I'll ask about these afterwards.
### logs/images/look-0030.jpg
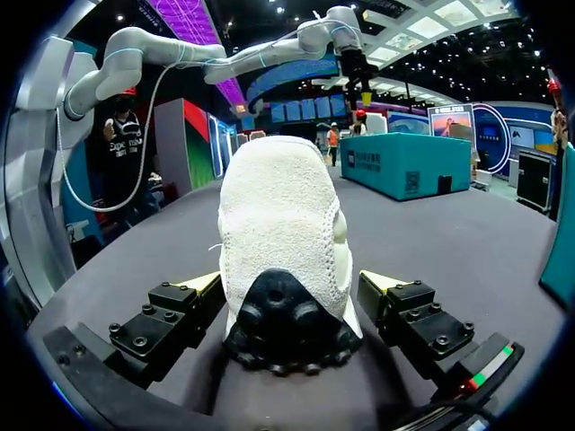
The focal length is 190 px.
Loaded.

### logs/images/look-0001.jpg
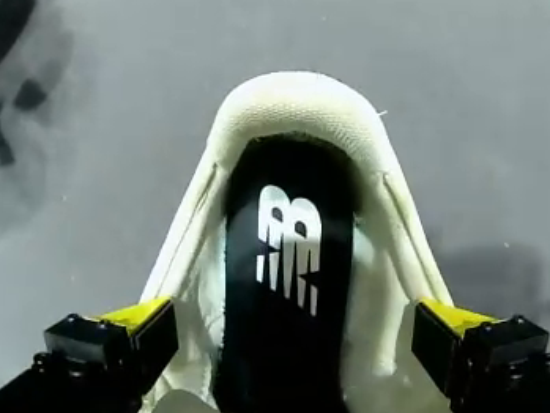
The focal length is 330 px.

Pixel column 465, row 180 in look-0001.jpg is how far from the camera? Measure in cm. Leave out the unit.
18.6
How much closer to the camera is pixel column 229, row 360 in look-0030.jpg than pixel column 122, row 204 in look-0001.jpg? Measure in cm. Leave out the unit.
10.9
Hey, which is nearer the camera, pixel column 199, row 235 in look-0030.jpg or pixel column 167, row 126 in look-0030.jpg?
pixel column 199, row 235 in look-0030.jpg
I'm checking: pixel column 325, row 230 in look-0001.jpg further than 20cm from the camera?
No.
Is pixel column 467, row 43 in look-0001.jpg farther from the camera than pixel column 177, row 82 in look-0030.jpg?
No.
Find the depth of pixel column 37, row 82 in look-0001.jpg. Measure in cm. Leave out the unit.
21.2
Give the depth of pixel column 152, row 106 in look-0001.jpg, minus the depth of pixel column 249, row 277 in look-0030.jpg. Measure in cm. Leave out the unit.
12.1
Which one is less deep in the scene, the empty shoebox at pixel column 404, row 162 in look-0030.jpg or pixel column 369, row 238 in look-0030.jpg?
pixel column 369, row 238 in look-0030.jpg
